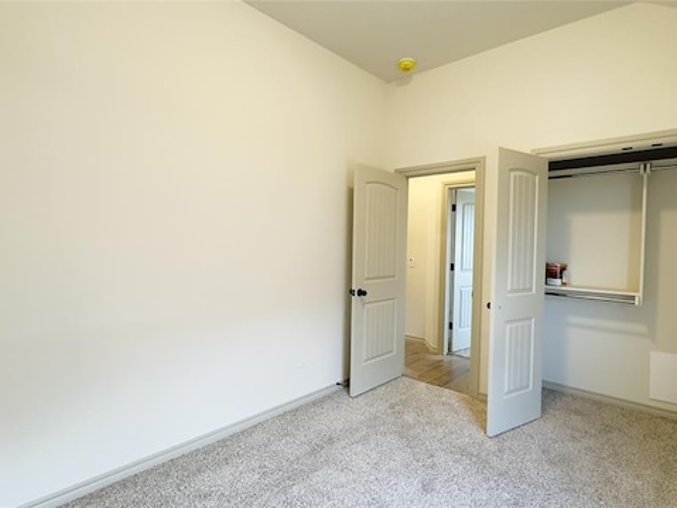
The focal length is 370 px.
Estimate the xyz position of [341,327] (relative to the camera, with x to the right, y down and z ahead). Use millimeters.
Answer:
(33, 689, 3432)

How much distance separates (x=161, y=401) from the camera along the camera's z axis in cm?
224

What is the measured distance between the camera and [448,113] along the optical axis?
3377 millimetres

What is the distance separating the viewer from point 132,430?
6.95 feet

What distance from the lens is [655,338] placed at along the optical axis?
2.82 metres

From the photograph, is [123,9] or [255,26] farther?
[255,26]

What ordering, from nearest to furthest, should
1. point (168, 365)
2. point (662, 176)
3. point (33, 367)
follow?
point (33, 367) < point (168, 365) < point (662, 176)

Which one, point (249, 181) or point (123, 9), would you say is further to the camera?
point (249, 181)

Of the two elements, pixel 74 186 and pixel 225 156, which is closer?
pixel 74 186

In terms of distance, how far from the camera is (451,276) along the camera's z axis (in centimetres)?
467

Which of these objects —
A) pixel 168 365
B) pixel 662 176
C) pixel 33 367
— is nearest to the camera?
pixel 33 367

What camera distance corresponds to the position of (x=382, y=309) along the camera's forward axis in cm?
351

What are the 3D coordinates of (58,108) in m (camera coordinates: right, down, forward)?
(-1.37, -0.72, 1.83)

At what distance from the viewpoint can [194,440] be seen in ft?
7.80

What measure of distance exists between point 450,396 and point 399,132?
2.58 m

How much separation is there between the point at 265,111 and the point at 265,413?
89.2 inches

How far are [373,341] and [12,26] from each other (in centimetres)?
312

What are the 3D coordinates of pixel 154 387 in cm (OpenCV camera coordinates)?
(-109, 79, 221)

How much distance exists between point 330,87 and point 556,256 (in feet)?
8.38

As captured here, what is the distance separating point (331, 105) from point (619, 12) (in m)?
2.20

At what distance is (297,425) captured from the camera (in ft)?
8.84

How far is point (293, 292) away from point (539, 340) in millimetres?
1972

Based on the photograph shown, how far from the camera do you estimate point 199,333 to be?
2.41 metres
